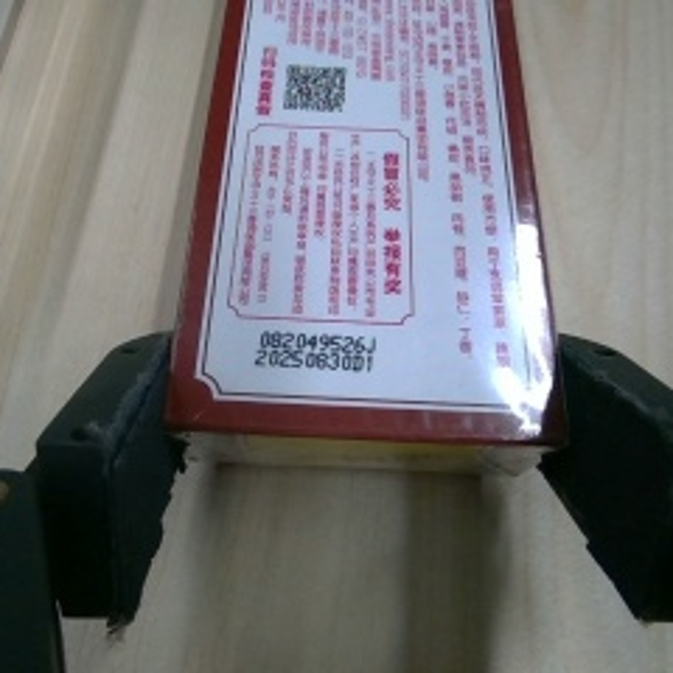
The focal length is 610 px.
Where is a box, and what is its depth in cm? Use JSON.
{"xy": [365, 337], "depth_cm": 8.3}
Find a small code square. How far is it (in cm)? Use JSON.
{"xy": [315, 88], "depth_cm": 9.7}
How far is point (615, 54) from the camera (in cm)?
15.2
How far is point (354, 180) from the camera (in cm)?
9.1
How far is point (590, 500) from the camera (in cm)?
8.0
